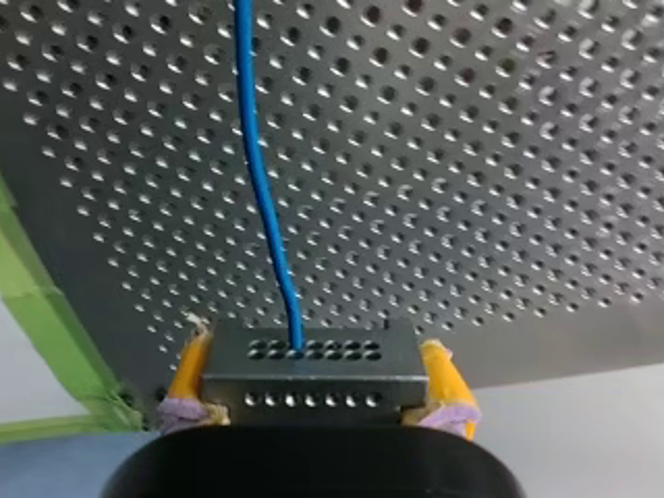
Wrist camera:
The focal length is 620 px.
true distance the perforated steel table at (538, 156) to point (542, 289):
10 centimetres
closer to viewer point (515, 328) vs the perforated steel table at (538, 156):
The perforated steel table at (538, 156)
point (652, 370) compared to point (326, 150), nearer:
Point (326, 150)
